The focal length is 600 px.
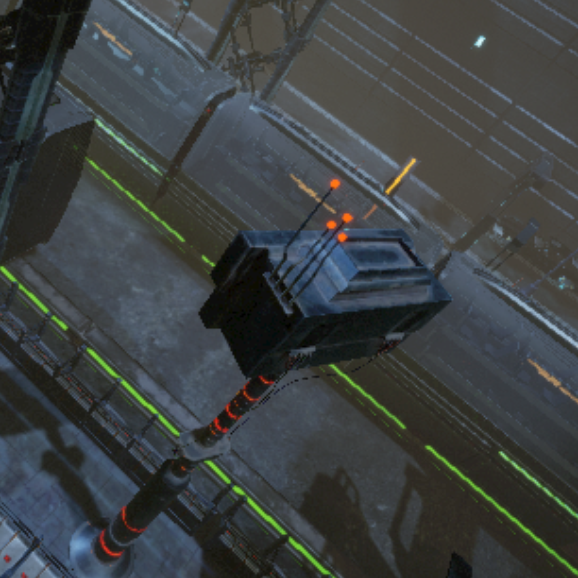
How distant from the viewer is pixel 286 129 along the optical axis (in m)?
18.8

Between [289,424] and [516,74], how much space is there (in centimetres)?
2155

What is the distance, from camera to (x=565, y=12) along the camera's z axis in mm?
29119

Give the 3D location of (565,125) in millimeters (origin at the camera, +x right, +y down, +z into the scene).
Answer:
(12852, -8041, 31528)

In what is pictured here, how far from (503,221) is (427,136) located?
5.86 meters

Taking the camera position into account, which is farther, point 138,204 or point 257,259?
point 138,204

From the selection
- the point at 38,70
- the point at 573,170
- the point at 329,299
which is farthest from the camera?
the point at 573,170

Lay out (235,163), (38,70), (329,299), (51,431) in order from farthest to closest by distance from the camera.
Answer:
(235,163), (51,431), (38,70), (329,299)

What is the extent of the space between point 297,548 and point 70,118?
51.1ft

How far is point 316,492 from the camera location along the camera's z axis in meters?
18.6

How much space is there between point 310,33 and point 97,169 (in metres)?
9.29

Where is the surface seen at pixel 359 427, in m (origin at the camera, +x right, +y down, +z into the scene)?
(2.10, 4.47, 21.34)

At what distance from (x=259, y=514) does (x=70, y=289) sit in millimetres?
8453

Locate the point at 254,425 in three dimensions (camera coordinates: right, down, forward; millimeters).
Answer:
(-1215, 4049, 18821)

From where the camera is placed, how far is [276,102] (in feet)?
107

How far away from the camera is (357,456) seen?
20.4 metres

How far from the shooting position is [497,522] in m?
22.1

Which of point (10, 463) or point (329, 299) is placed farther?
point (10, 463)

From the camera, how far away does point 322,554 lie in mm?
16479

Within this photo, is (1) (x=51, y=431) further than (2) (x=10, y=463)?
Yes

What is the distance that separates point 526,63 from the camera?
30794 millimetres

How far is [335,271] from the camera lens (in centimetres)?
674

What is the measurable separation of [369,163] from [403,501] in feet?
60.8
